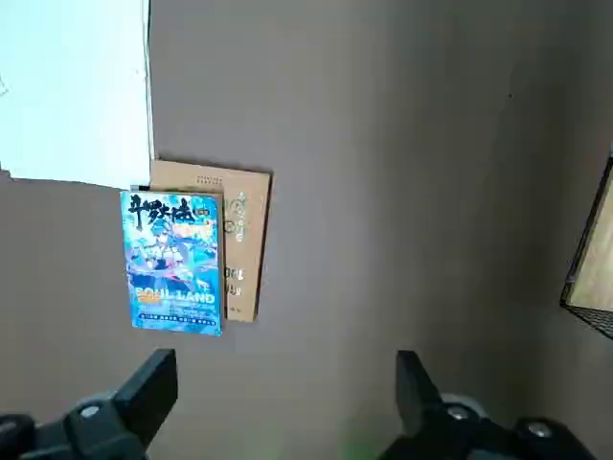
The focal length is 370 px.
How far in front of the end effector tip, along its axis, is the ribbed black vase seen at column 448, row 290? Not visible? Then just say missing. missing
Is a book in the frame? Yes
